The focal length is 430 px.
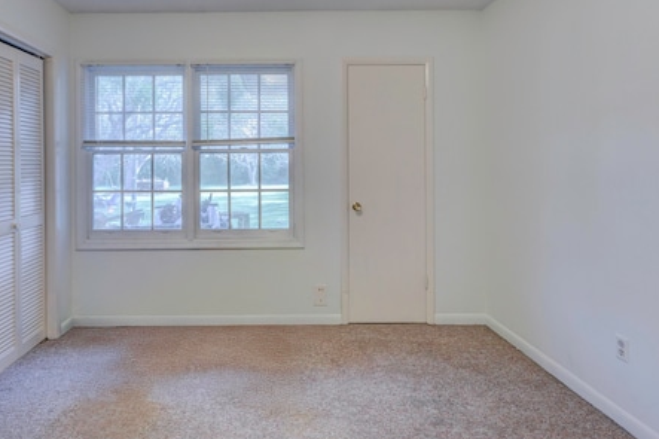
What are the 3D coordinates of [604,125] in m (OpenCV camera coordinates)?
(1.35, -0.48, 2.29)

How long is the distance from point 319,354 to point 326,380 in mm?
342

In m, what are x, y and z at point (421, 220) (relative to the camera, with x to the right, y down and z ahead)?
(0.70, 0.00, 3.51)

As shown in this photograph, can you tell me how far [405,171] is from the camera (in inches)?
136

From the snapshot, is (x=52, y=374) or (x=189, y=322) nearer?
(x=52, y=374)

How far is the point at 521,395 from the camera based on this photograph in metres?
2.57

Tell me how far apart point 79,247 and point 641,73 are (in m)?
3.65

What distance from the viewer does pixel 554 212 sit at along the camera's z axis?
108 inches

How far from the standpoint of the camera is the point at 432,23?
3.38 meters

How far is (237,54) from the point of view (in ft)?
10.6

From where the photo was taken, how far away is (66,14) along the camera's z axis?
9.87ft

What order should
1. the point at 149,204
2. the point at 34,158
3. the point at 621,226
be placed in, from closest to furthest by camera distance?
the point at 621,226
the point at 34,158
the point at 149,204

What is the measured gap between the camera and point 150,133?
127 inches

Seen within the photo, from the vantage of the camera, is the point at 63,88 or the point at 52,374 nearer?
the point at 52,374

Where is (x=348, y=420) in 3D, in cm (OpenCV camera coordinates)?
(8, 97, 223)

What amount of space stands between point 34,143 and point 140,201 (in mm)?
841

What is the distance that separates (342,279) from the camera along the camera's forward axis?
3.49 metres

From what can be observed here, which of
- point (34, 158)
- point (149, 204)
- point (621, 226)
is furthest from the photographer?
point (149, 204)

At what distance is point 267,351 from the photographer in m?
2.98

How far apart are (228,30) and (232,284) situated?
1.99 metres

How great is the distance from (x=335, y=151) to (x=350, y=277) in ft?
3.28

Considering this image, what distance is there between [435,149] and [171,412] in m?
2.55
